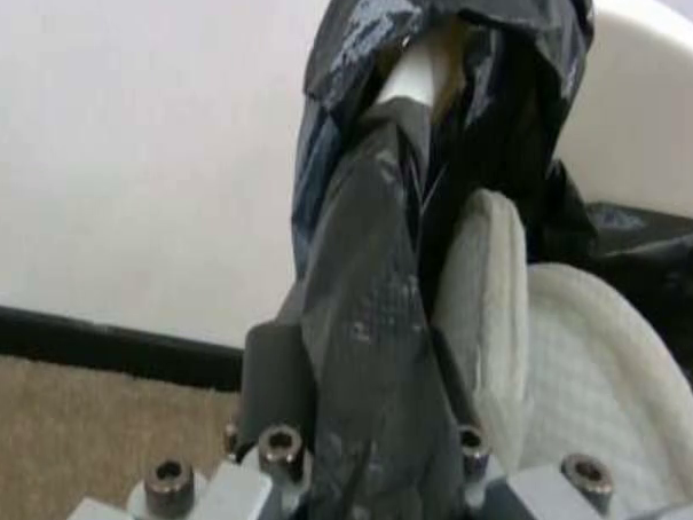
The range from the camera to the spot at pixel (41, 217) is 484mm.
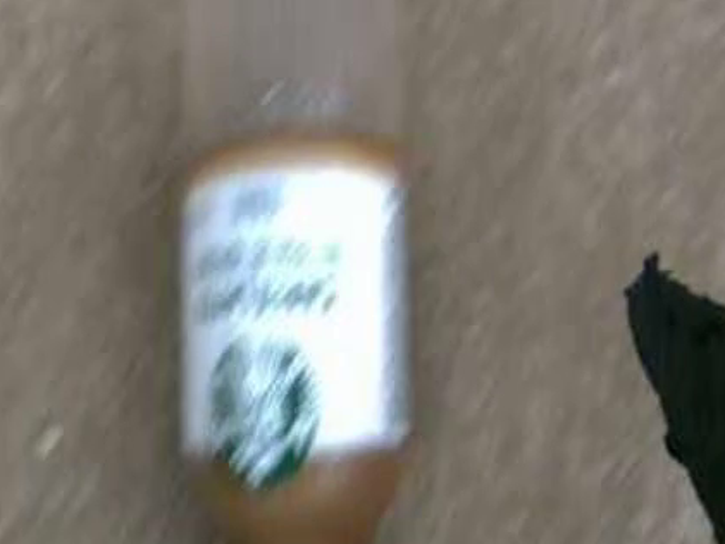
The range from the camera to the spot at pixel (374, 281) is 182mm.
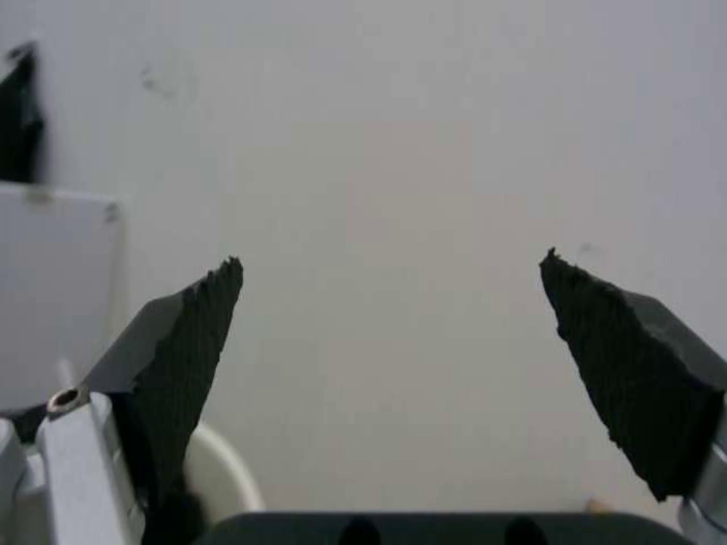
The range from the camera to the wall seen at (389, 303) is 654mm.
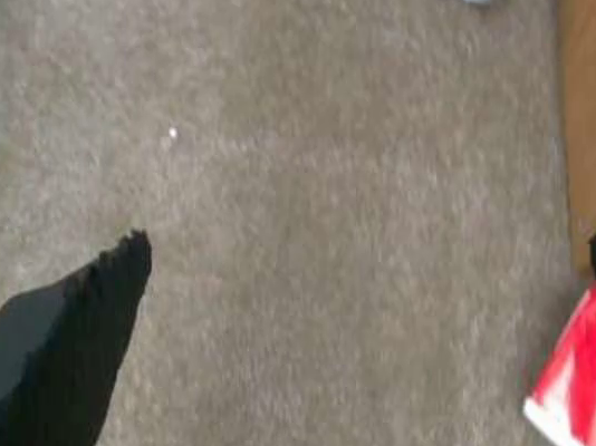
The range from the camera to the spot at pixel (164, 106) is 382mm.
